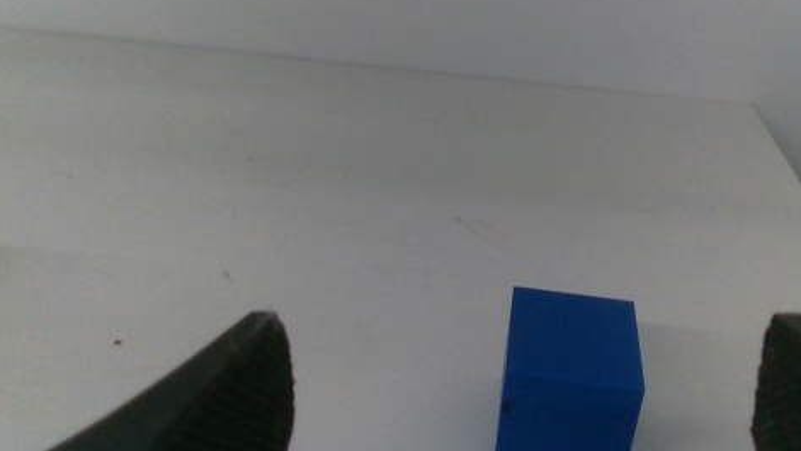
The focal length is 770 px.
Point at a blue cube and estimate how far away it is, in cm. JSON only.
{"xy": [573, 373], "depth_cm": 26.5}
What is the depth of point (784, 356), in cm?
10.8
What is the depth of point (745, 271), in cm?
42.2
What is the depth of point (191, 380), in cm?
9.2
